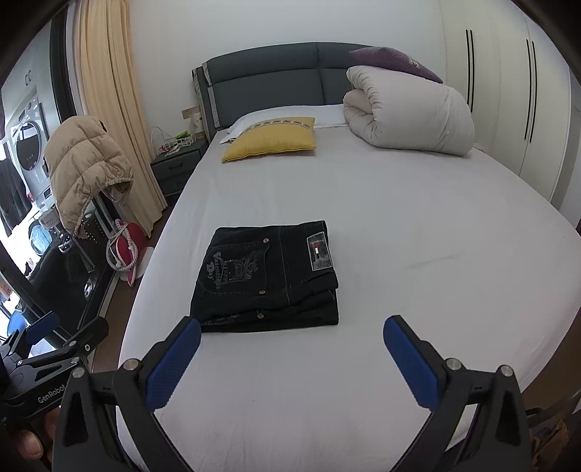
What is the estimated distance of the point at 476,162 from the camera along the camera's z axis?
80.7 centimetres

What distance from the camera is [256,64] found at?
132.9 cm

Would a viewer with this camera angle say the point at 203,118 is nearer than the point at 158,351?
No

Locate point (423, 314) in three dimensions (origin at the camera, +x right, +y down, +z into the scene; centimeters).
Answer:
(21.5, 10.7, 31.4)

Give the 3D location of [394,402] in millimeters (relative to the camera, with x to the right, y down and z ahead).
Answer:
(134, 201, 222)

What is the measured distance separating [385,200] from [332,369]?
480 mm

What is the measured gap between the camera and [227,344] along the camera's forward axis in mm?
320

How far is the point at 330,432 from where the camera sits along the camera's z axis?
0.679 feet

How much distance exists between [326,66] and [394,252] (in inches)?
71.77

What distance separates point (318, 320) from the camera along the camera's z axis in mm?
325

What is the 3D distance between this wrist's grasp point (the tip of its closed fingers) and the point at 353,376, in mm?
207

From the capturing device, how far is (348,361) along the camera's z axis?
0.923ft

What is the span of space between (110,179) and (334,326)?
1354 mm

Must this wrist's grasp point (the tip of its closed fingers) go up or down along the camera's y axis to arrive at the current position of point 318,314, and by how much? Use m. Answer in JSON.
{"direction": "down", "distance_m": 0.061}

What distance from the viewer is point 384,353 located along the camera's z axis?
280mm

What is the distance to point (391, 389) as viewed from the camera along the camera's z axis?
0.24m

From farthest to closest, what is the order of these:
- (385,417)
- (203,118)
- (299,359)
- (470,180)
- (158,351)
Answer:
(203,118) > (470,180) > (299,359) > (385,417) > (158,351)

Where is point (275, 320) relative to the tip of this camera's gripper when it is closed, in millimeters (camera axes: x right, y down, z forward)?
(-27, 68, 195)

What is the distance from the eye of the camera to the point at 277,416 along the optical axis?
23.1 centimetres

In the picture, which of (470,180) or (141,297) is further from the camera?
(470,180)

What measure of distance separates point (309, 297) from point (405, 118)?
0.89 m

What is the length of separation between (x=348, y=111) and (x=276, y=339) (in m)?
1.41

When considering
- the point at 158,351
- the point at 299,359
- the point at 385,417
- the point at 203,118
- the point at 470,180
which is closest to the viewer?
the point at 158,351

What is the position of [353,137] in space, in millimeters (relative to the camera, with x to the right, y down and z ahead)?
(329, -608, 1073)

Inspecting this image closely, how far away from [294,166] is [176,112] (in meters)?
1.60

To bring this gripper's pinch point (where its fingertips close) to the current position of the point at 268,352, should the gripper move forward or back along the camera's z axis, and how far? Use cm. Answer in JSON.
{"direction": "forward", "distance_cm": 17.6}

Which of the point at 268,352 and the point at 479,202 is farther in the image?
the point at 479,202
